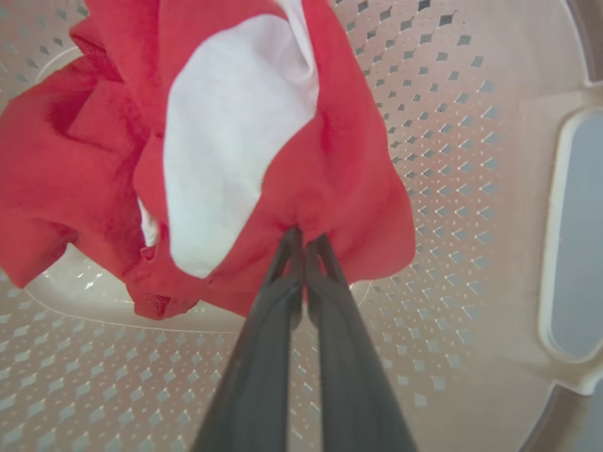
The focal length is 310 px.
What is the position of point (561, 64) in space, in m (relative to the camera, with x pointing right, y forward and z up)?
(0.115, 0.127, 0.071)

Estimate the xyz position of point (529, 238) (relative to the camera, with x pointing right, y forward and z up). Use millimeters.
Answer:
(112, 148, -6)

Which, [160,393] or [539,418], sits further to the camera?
[160,393]

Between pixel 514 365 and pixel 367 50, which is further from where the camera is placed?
pixel 367 50

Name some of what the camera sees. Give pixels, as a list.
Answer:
- white band (226, 144)

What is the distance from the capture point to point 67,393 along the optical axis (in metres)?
0.155

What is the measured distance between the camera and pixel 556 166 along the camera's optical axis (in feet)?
0.445

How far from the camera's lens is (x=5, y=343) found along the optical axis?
16.6 centimetres

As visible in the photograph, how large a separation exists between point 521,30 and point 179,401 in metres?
0.246

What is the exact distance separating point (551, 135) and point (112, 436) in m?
0.243

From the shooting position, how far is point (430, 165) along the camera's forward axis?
20.8cm

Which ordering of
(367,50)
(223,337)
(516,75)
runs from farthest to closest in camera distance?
(223,337) → (367,50) → (516,75)

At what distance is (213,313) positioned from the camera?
0.789 feet

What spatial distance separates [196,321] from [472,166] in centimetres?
21.3

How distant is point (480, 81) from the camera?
6.31 inches

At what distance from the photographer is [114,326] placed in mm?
209

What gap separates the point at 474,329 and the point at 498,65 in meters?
0.139

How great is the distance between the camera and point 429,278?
0.205 meters
